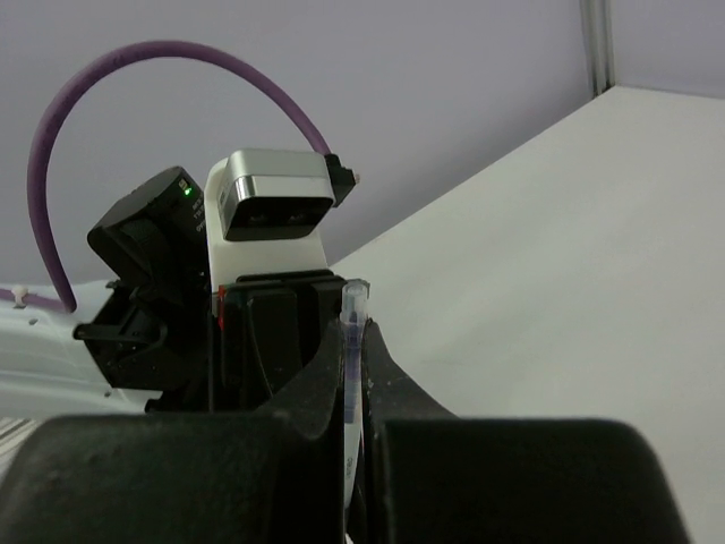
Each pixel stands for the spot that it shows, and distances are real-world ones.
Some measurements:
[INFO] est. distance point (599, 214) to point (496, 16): 35.5 centimetres
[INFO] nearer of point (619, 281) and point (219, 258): Point (219, 258)
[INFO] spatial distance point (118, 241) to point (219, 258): 8.1 centimetres
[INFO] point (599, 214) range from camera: 53.0 centimetres
